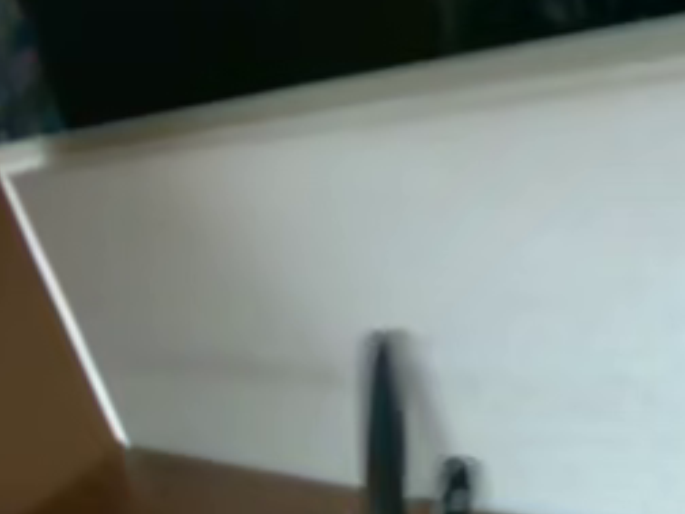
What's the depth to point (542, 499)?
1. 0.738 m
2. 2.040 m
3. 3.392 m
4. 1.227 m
1
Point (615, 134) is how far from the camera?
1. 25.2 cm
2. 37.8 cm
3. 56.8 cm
3
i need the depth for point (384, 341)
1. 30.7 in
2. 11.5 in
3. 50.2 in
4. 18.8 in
1
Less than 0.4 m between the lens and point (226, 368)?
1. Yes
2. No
2
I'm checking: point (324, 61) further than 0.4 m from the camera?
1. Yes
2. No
1
